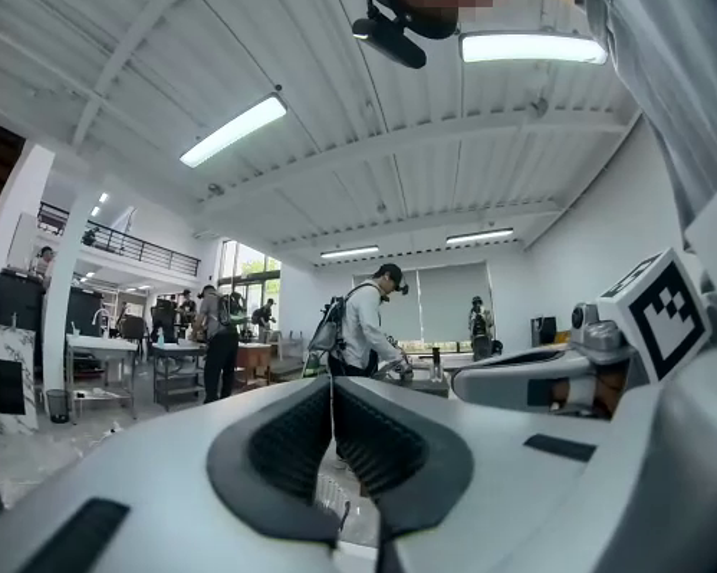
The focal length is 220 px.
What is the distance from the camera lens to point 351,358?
4.572ft

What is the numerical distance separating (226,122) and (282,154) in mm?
816

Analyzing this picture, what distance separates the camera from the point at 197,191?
92.83 inches

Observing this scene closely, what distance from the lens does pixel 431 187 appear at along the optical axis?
9.057 feet

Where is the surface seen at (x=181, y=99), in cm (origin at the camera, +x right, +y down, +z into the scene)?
(-144.5, -158.5, 108.6)

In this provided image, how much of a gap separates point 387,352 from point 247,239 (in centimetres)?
349.0

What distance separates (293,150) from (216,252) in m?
4.745

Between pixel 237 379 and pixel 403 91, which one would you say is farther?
pixel 237 379

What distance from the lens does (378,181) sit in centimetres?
260.6

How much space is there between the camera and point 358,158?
192.5 cm

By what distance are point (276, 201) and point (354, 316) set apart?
2339mm

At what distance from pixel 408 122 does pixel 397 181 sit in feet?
2.983

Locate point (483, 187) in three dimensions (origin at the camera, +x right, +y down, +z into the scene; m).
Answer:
(1.795, -1.363, 2.723)

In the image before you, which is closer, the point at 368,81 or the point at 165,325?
the point at 368,81

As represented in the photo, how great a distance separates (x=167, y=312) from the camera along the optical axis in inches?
116.97

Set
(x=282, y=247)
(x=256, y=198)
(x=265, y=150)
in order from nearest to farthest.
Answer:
(x=265, y=150) → (x=256, y=198) → (x=282, y=247)

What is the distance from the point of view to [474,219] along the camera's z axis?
3328 millimetres

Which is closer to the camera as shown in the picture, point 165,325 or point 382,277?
point 382,277

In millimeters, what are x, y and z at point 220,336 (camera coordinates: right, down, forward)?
(-1524, 587, 2112)

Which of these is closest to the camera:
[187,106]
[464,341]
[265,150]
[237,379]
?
[187,106]

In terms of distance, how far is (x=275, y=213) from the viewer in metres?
3.193

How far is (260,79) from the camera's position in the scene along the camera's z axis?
1.139 meters

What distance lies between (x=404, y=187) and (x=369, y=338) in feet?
7.293
